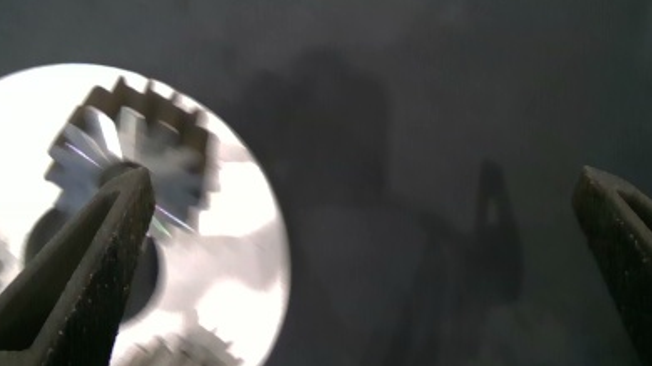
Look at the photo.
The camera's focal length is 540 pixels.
Question: At what distance from the camera does the point at <375, 338> appear? Report lengths in m. Reply in plain English.
Answer: That's 0.203 metres.

Question: How far do you reckon the point at <233, 281> is from the point at <258, 176>? Report lengths in m. Reply in plain English.
Answer: ~0.039 metres

Question: Let me know the depth of the point at <462, 256>. Report lengths in m. Reply in plain English.
Answer: About 0.200 metres.

Question: Can you tell how far the point at <308, 204> is from the camera? Report lengths in m. Reply in plain English.
Answer: I'd say 0.196 metres.

Question: How far does the point at <233, 281> lie from the point of view of this shot? Report lengths in m. Reply in plain English.
Answer: Around 0.192 metres.

Question: Measure the point at <308, 204> to the point at <462, 256>, straight line. Report lengths in m. Reply in plain English.
Answer: Estimated: 0.060 metres.

Question: Say the depth of the point at <17, 238>. Report lengths in m. Reply in plain English.
Answer: Maybe 0.188 metres.

